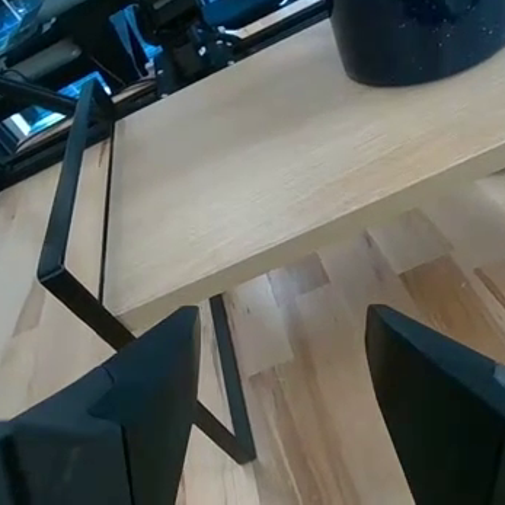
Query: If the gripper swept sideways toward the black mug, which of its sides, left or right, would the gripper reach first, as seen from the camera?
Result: Left
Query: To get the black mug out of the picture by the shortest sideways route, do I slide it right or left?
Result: Right
